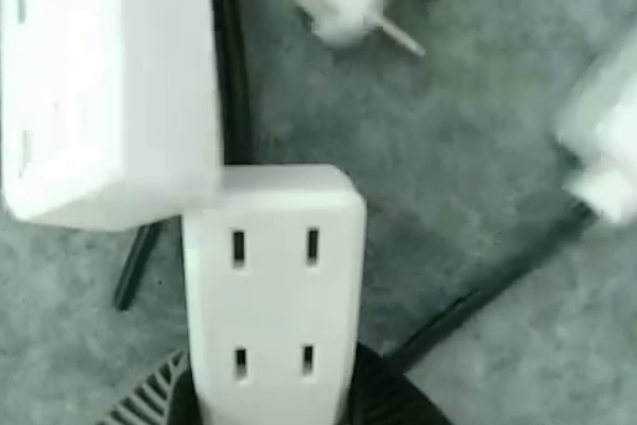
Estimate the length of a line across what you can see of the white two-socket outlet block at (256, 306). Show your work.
Physical size ≈ 3.0 cm
Opposite edges: (187, 306), (358, 306)
Size in the image = 358 - 187 = 171 px
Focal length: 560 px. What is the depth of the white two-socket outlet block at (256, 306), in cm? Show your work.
Depth = focal length · physical size / size in the image = 560 · 3.0 / 171 = 9.8 cm
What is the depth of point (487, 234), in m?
0.122
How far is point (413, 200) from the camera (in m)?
0.119
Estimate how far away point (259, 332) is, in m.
0.098
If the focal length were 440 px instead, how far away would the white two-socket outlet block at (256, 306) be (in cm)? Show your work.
Depth = focal length · physical size / size in the image = 440 · 3.0 / 171 = 7.7 cm
